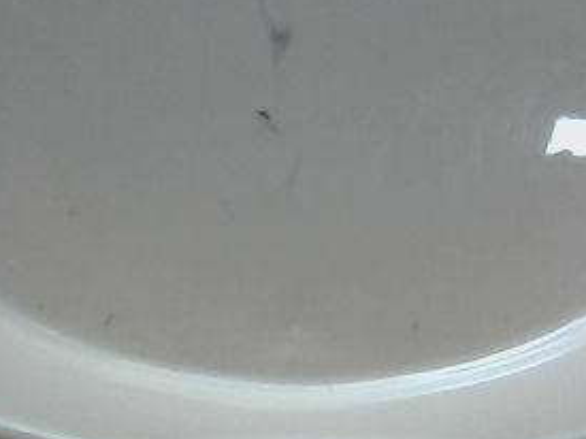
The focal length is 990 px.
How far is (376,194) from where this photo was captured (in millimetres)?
193

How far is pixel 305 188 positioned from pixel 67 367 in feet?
0.185

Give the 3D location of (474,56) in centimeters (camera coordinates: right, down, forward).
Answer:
(3.5, -3.1, 19.7)

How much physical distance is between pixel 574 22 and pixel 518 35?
1.1 centimetres

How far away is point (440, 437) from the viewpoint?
148 millimetres

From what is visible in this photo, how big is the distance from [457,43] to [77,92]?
74 mm

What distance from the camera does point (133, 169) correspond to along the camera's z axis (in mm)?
193

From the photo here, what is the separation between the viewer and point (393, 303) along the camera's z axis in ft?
0.620

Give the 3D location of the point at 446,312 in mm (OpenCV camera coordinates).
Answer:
(29, 18, 189)

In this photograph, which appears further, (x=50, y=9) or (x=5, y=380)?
(x=50, y=9)

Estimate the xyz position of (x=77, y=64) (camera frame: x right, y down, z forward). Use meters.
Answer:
(-0.042, -0.030, 0.195)

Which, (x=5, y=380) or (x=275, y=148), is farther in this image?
(x=275, y=148)

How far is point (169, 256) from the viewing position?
0.190 m

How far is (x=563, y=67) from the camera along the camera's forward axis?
0.198 metres

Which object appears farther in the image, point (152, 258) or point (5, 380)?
point (152, 258)

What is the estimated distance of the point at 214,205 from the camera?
192 millimetres

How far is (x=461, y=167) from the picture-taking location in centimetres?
19.4

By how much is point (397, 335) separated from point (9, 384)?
7.2cm

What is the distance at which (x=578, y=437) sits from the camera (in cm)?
15.0

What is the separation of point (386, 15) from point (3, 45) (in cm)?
7.4

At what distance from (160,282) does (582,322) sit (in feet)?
0.264
